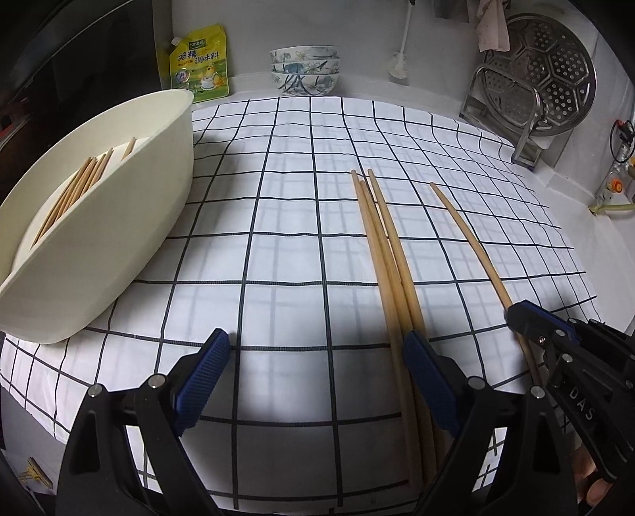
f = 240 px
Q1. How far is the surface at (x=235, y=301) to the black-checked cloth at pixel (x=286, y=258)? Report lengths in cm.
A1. 4.2 centimeters

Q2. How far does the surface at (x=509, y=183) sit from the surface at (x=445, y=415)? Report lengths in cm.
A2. 34.8 centimeters

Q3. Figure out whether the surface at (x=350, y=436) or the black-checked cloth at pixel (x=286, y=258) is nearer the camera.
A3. the surface at (x=350, y=436)

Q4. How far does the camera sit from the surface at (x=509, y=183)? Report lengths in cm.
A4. 25.5 centimeters

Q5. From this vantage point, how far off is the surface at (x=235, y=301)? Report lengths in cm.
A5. 13.1 centimeters

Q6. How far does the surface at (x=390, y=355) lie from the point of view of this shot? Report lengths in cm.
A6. 11.9 centimeters

